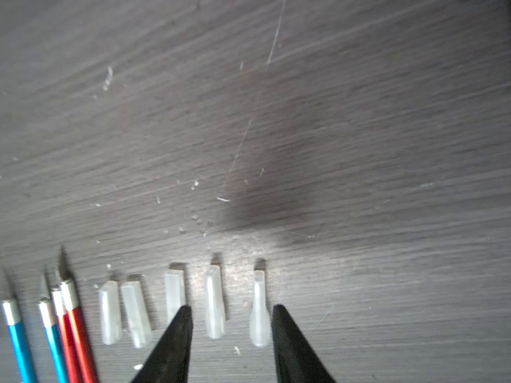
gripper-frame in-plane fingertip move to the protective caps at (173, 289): 42 mm to the left, 25 mm down
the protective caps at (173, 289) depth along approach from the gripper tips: 35 mm
